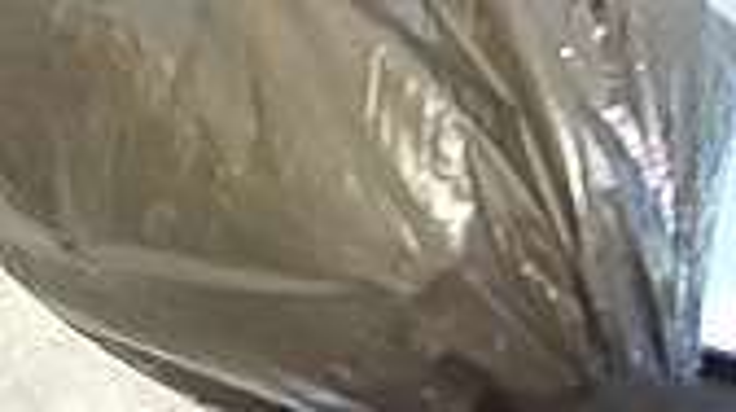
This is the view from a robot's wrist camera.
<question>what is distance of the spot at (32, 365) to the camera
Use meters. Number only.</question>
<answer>0.577</answer>
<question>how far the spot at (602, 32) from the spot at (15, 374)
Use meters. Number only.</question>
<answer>0.802</answer>
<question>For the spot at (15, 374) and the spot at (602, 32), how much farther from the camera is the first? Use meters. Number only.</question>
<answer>0.458</answer>
